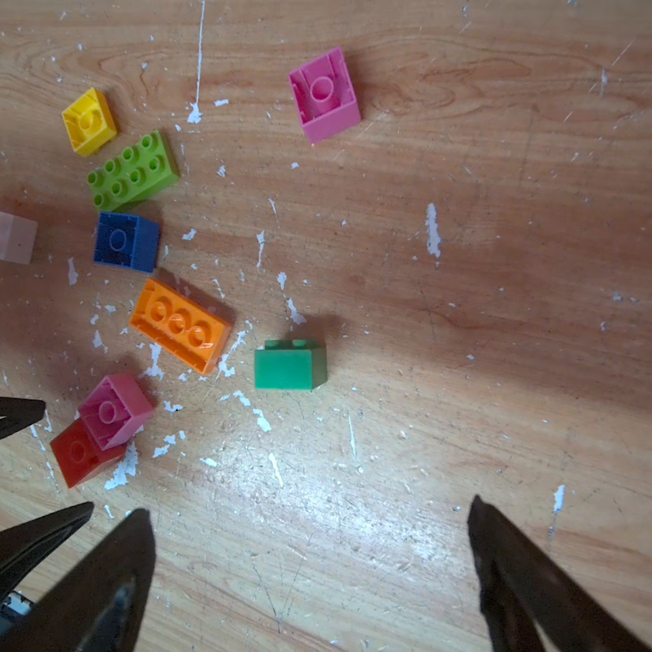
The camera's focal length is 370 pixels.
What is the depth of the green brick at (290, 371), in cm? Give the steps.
Physical size ≈ 2.4 cm
Edge pixels: (290, 340), (290, 389)
Apparent size = 389 - 340 = 49 px
Depth = focal length × physical size / apparent size = 370 × 2.4 / 49 = 18.1 cm
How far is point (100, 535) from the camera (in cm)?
25.6
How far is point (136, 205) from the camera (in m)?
0.258
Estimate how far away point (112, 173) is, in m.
0.248
